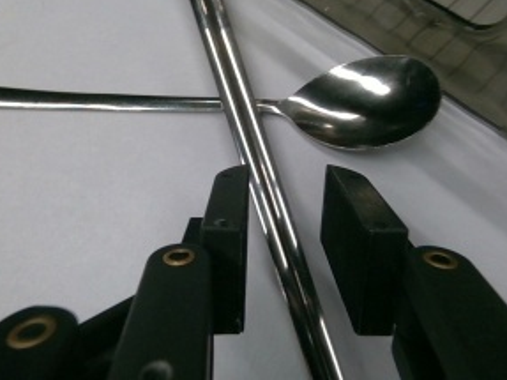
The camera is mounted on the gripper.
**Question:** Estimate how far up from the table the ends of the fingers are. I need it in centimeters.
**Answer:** approximately 1.6 cm

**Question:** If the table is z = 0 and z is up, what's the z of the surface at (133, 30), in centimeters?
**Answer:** approximately 0.0 cm

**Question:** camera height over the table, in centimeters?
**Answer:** approximately 12.1 cm

